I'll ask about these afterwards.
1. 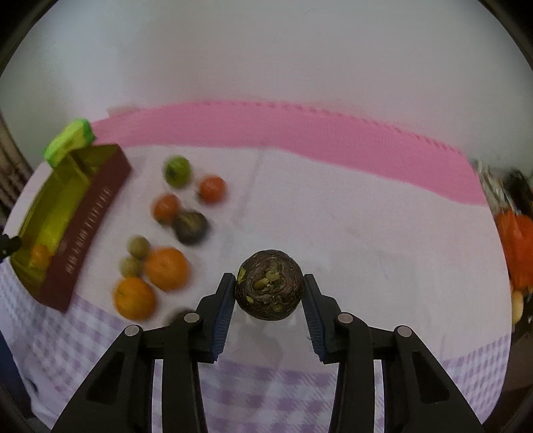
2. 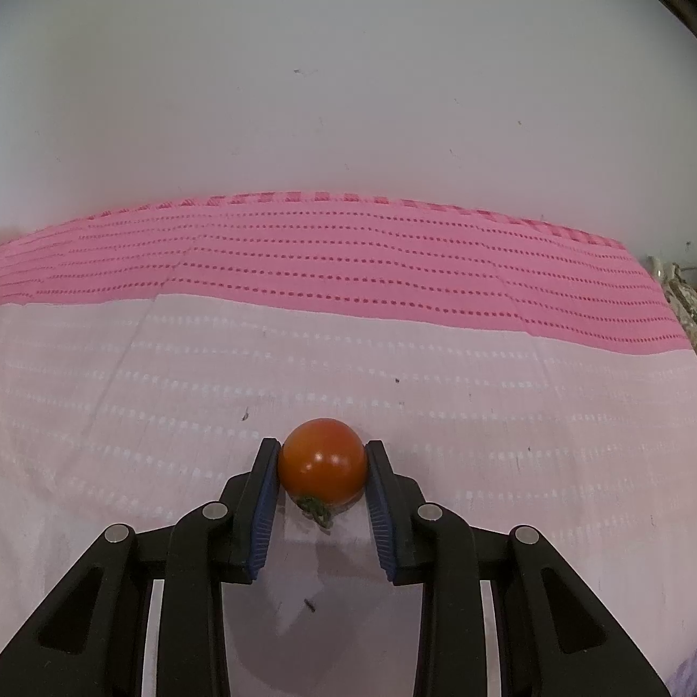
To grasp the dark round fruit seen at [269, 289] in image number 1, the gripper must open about 36 millimeters.
